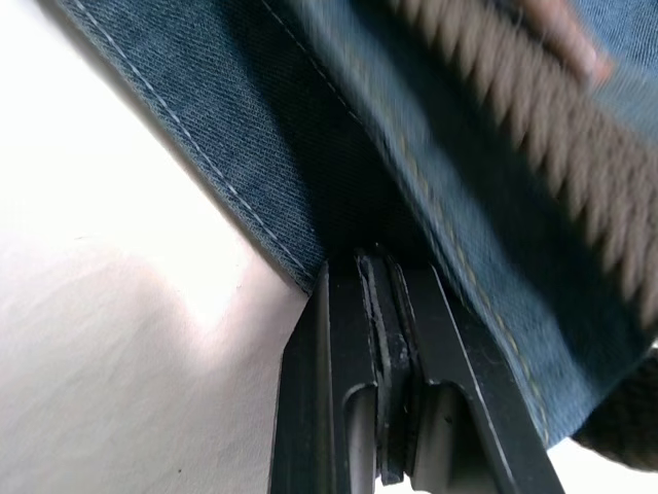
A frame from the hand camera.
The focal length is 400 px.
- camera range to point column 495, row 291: 0.074 m
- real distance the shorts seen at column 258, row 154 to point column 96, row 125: 0.034 m
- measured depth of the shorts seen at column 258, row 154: 0.087 m
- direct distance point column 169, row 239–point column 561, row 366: 0.083 m
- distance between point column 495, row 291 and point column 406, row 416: 0.028 m
